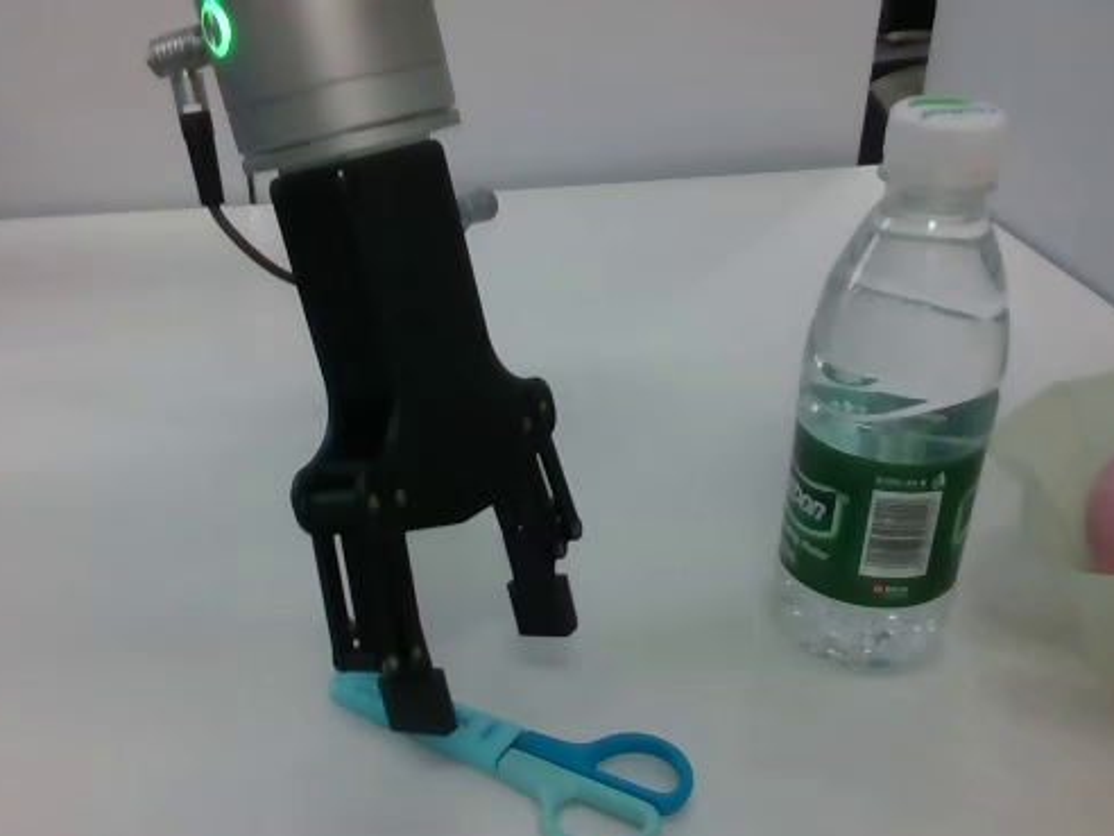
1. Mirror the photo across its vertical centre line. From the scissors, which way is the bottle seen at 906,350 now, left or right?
left
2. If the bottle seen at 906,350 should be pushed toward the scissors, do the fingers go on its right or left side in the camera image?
right
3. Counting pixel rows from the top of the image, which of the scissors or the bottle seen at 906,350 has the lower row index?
the bottle
